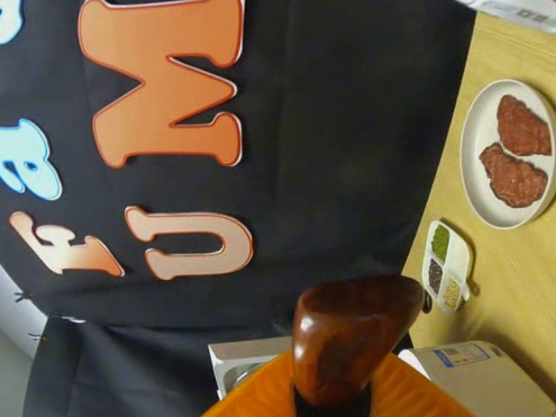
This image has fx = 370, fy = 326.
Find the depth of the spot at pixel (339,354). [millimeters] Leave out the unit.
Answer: 84
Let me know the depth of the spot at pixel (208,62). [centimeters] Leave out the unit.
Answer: 57.5
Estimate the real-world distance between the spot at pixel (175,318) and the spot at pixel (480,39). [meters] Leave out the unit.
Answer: 1.252
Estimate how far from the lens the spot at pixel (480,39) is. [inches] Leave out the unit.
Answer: 17.8
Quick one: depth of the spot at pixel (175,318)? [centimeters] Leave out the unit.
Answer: 118.7
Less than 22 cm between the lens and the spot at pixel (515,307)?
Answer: no
